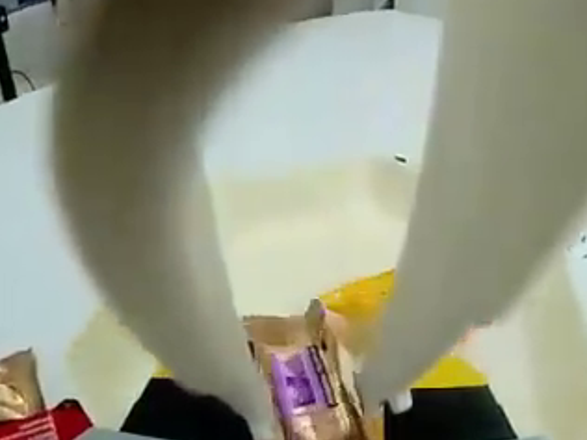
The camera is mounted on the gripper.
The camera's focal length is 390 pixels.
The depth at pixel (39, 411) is twelve centimetres.
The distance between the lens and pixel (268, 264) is twenty centimetres.
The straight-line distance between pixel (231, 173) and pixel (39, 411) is twenty-one centimetres.
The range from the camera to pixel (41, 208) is twenty-five centimetres.
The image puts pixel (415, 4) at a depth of two hundred six centimetres.
